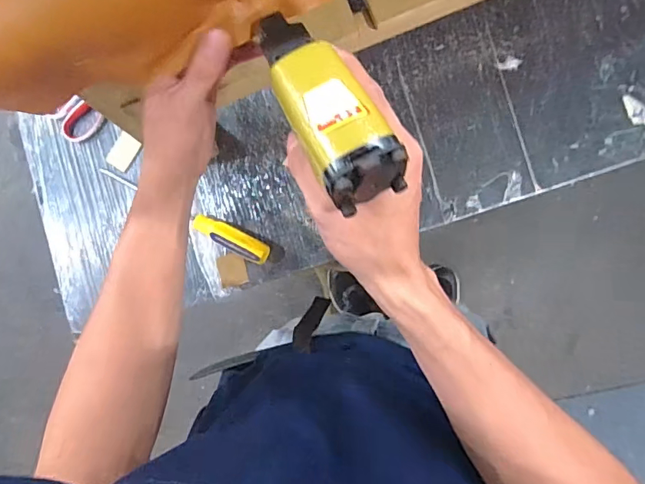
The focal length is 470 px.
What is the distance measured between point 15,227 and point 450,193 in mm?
1455

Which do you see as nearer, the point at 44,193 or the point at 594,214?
the point at 44,193

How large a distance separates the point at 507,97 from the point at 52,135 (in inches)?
26.02

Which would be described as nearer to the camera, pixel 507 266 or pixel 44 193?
pixel 44 193

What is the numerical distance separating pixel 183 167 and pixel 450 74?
433 millimetres

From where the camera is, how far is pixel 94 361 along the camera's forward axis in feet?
1.108

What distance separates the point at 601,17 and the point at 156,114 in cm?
59.3

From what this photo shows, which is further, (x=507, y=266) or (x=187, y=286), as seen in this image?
(x=507, y=266)

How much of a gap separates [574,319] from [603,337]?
0.095 meters

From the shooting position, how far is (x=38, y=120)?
67.7 centimetres

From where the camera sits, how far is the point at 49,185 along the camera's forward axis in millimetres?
678

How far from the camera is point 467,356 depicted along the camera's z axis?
1.016ft

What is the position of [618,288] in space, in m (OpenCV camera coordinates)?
(0.786, 0.117, 1.359)

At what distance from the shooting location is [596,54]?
626 mm

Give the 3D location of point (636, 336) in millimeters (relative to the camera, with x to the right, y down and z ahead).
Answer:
(841, 249, 1385)

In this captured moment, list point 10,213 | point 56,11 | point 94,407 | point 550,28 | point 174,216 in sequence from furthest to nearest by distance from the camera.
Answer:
point 10,213, point 550,28, point 174,216, point 94,407, point 56,11

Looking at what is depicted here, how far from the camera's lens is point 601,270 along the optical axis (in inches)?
53.02

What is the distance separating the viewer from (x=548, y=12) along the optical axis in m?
0.626

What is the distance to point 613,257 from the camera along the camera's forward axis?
4.386ft

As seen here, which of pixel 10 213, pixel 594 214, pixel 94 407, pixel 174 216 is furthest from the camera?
pixel 10 213

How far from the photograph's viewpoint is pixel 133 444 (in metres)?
0.340

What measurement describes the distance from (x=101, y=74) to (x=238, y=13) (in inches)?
4.23

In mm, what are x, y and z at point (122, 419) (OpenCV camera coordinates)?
(-144, 126, 334)
